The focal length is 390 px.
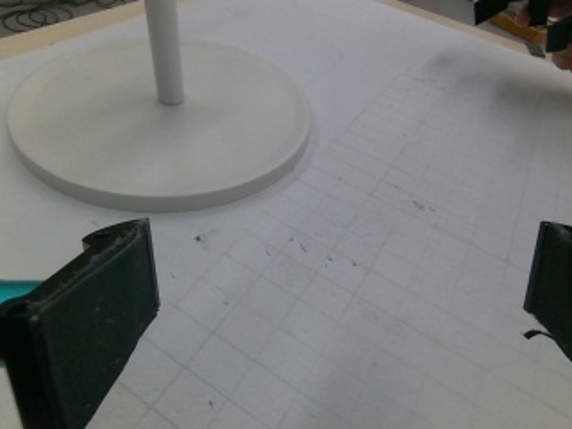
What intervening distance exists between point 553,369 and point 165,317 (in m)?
0.195

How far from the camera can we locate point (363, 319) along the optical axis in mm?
197

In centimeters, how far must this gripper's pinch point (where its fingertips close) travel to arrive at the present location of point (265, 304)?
9.4

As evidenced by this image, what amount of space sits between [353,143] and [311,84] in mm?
90

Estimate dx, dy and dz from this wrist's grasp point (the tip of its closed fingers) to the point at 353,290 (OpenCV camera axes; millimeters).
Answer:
(22, 34, 96)

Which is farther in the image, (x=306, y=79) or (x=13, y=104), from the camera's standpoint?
(x=306, y=79)

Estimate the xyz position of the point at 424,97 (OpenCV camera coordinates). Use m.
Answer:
(0.135, -0.114, 0.372)

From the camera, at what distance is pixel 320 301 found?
7.93 inches

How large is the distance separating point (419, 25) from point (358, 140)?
306 millimetres

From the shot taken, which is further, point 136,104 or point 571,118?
point 571,118

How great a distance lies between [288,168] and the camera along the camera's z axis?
26.6cm

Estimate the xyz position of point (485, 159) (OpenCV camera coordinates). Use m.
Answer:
(0.164, -0.045, 0.312)

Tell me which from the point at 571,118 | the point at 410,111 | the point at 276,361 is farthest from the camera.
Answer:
the point at 571,118

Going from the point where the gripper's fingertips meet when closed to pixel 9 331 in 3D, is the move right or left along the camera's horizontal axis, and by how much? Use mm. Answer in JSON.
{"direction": "left", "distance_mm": 53}

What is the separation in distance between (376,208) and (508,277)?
9.0cm

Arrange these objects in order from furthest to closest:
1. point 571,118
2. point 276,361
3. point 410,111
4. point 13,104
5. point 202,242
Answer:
point 571,118 > point 410,111 > point 13,104 > point 202,242 > point 276,361

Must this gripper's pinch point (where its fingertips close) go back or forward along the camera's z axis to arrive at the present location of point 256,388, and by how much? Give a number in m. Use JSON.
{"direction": "forward", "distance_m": 0.055}

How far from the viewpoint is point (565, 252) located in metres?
0.080

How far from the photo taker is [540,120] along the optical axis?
37.2 cm

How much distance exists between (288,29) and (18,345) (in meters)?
0.448

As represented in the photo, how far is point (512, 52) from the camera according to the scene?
49.2 cm

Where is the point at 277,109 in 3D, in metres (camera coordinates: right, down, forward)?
(-0.006, -0.081, 0.302)

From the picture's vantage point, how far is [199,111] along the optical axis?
0.285m

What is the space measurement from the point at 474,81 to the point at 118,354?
1.469 feet

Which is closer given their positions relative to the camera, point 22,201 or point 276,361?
point 276,361

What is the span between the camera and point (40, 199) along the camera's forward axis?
22.5 cm

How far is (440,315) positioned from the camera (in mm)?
204
